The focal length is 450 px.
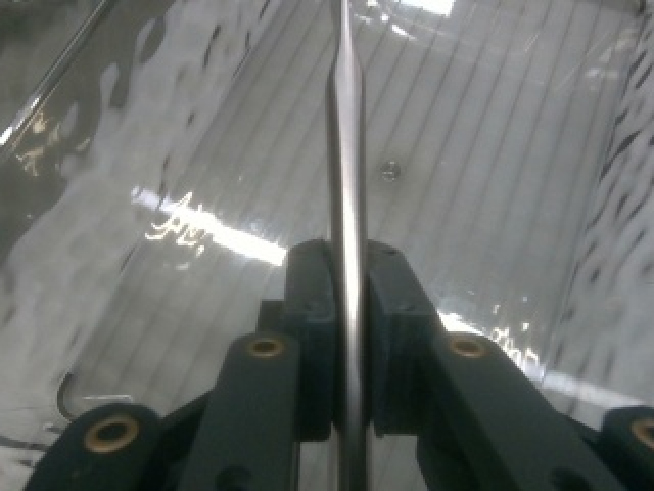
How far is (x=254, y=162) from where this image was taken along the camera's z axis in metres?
0.176

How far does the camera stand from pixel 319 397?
0.077m

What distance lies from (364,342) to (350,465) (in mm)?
22

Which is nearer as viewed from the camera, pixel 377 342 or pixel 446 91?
pixel 377 342

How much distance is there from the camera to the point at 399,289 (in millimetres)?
82

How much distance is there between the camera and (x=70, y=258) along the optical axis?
162 millimetres

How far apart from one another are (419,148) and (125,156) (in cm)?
11.8

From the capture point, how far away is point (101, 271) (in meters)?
0.161

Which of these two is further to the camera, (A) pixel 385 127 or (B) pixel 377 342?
(A) pixel 385 127

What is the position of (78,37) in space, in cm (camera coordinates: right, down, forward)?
(-8.6, -7.2, 14.8)

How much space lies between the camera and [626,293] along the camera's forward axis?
0.423ft

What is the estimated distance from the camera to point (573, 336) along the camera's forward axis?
148 mm

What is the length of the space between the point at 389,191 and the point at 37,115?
128 millimetres

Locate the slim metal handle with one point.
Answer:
(344, 205)

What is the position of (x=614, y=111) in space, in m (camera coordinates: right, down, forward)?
(0.118, -0.055, 0.190)

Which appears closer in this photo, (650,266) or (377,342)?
(377,342)

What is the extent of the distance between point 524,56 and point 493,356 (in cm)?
17.0

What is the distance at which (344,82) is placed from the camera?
0.090 meters
